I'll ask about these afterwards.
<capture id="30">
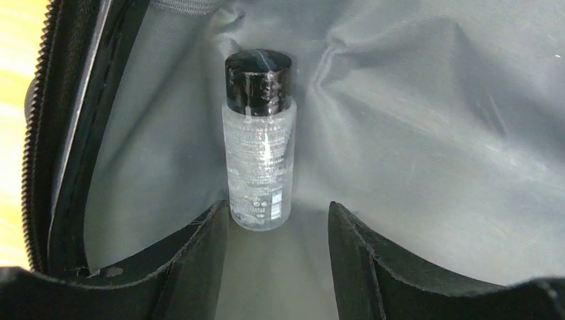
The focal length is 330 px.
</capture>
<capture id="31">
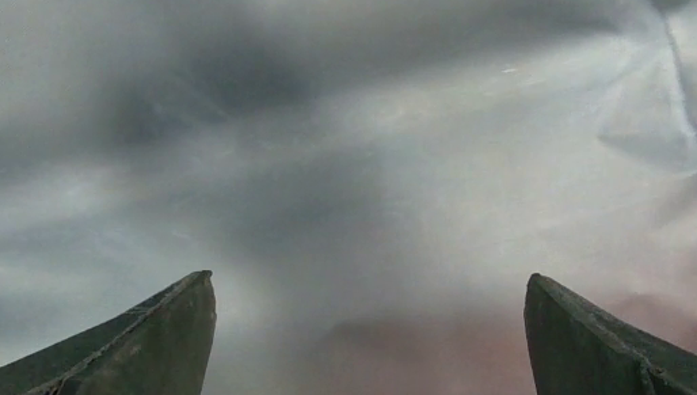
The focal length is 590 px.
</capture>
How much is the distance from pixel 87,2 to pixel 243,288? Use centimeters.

10.7 cm

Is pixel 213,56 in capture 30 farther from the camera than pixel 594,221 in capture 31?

No

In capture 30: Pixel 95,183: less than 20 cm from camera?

Yes

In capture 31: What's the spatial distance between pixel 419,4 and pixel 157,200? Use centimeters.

10.5 cm

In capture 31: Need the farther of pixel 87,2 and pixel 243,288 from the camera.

Pixel 243,288

